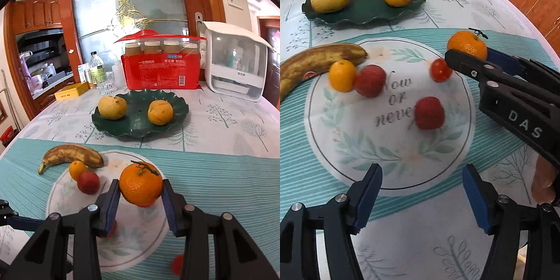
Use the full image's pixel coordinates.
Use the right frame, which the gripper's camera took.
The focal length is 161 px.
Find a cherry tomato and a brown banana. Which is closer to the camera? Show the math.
Cherry tomato: at (441, 70), depth ≈ 17.7 cm
Brown banana: at (307, 66), depth ≈ 13.5 cm
Depths: 13.5 < 17.7
Answer: brown banana
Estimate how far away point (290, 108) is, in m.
0.141
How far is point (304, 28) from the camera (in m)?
0.181
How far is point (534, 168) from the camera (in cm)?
18.9
